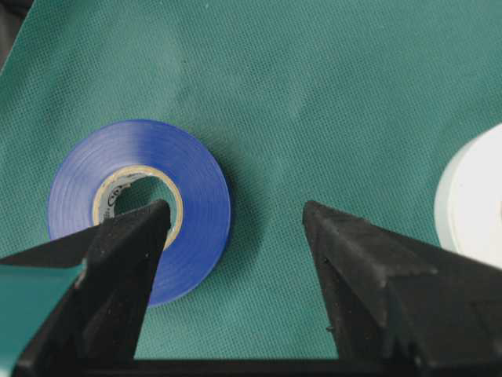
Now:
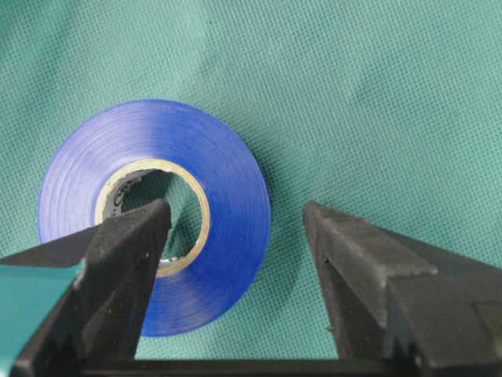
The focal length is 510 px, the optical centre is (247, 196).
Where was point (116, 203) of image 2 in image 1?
[110, 204]
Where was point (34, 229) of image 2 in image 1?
[43, 228]
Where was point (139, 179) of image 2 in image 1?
[128, 184]
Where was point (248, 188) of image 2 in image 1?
[212, 186]
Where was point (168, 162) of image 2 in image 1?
[150, 168]
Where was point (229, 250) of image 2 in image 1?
[198, 236]
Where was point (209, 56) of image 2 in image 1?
[184, 87]
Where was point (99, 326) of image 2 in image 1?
on the gripper
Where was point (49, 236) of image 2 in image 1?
[57, 227]
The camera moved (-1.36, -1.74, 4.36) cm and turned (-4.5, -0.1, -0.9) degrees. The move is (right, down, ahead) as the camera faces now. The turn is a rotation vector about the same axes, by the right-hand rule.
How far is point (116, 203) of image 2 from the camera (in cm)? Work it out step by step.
In image 1: (110, 204)
Lens distortion: small
Corrected for the turn = (110, 204) rotated by (4.5, 0.1, 0.9) degrees = (111, 162)
Disparity in y = 162 - 203 = -41 px
Pixels from centre = 162 - 196 = -34 px
Depth = (focal length · move down - pixels from centre · move ahead) / disparity = (510 · (-1.74) - (-34) · 4.36) / (-41) = (-887.4 - (-148.24)) / (-41) = -739.16 / (-41) = 18.0 cm
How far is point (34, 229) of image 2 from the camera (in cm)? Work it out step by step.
In image 1: (43, 228)
Lens distortion: small
Corrected for the turn = (43, 228) rotated by (4.5, 0.1, 0.9) degrees = (44, 185)
Disparity in y = 185 - 229 = -44 px
Pixels from centre = 185 - 196 = -11 px
Depth = (focal length · move down - pixels from centre · move ahead) / disparity = (510 · (-1.74) - (-11) · 4.36) / (-44) = (-887.4 - (-47.96)) / (-44) = -839.44 / (-44) = 19.1 cm
